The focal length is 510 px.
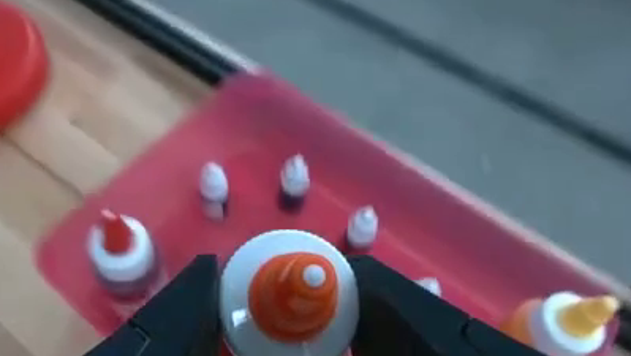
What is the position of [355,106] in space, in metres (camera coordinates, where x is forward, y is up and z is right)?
(1.565, 0.210, 0.109)

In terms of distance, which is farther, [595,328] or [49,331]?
[49,331]

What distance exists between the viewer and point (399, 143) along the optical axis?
1512 mm

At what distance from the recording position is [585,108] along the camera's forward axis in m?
1.70

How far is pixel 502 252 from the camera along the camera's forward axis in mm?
345

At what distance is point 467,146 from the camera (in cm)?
154.2

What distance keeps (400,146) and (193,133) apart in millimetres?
1215

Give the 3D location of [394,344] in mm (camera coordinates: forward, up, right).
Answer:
(86, -27, 13)

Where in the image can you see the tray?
(188, 250)

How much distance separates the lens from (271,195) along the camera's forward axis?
1.197ft

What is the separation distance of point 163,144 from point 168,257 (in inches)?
2.95

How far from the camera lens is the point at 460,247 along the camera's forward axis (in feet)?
1.17

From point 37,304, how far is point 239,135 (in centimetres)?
18.1

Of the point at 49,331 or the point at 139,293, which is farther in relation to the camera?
the point at 49,331

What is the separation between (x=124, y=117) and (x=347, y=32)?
144.9cm

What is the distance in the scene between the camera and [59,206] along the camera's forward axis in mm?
334

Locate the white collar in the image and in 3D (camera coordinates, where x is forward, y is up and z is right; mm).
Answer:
(250, 320), at (91, -26, -12)

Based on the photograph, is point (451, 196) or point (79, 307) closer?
point (79, 307)

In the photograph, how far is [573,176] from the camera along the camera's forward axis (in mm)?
1543
